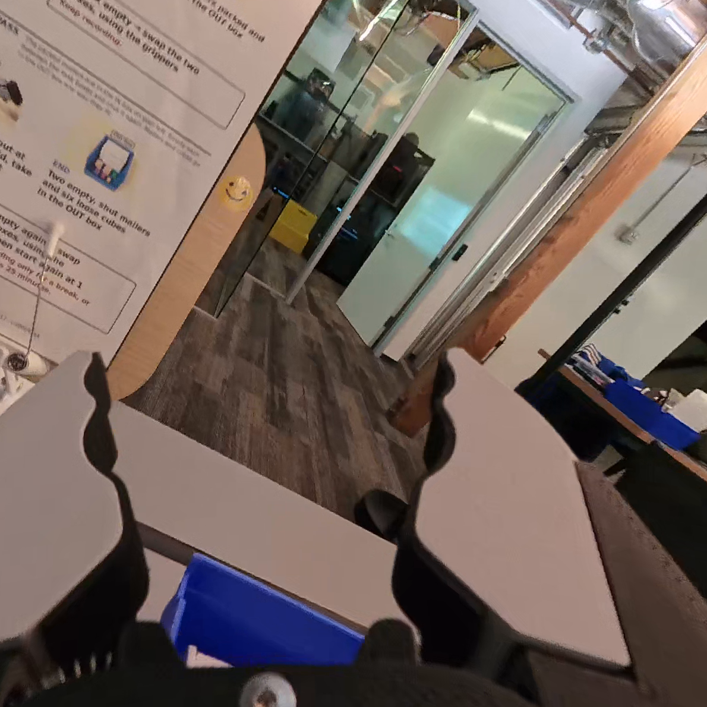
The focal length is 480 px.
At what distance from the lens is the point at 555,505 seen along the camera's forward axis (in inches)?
3.30

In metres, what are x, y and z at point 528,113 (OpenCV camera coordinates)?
(1.321, -1.902, 4.217)

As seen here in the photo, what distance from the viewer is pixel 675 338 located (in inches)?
215.72

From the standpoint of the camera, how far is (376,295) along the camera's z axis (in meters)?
4.729

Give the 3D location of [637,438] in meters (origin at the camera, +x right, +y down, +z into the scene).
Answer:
(1.129, 0.361, 2.198)

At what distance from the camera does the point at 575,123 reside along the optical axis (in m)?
3.940

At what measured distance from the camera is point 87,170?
0.291m

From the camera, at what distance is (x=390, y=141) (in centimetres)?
386.4

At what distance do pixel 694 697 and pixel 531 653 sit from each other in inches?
0.66

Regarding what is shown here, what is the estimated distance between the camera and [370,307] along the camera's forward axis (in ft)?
15.537

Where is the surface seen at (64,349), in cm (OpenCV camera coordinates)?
(-19.5, -0.2, 29.1)

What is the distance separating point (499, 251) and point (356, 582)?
447.9 cm

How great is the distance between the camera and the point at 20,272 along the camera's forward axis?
28.0cm

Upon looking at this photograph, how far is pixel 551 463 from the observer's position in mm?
93
